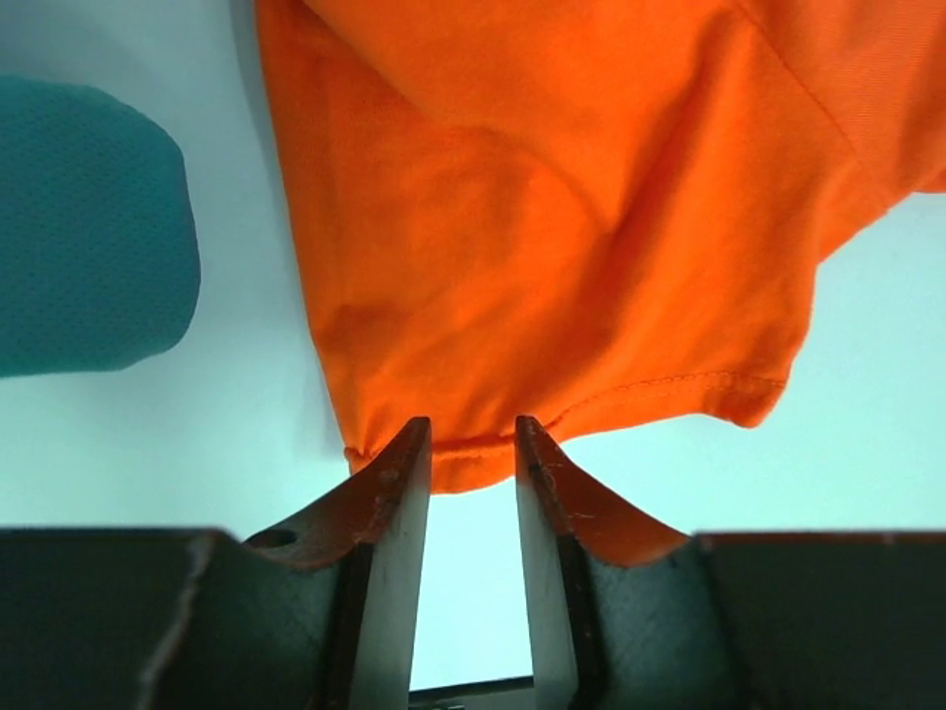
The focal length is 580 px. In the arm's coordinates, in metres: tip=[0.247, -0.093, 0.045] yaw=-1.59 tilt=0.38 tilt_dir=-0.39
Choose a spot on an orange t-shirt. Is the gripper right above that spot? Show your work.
Orange t-shirt: at (569, 207)
Going straight down, the gripper lands at: (458, 374)
Offset right in the image ≈ 0.031 m
Offset up in the image ≈ 0.048 m
Image right, in the arm's axes = (cos(yaw), sin(yaw)) = (cos(-1.59), sin(-1.59)) = (-0.019, -1.000)
Image up, in the arm's axes = (-sin(yaw), cos(yaw)) = (1.000, -0.019)
Move = offset right * image right + offset up * image up = 0.031 * (-0.019, -1.000) + 0.048 * (1.000, -0.019) = (0.047, -0.032) m
New position = tip + move = (0.247, -0.093) + (0.047, -0.032) = (0.294, -0.125) m
Length of the move = sqrt(0.047^2 + (-0.032)^2) = 0.057 m
Lined up (within 0.02 m)? 0.057 >= 0.02, so no
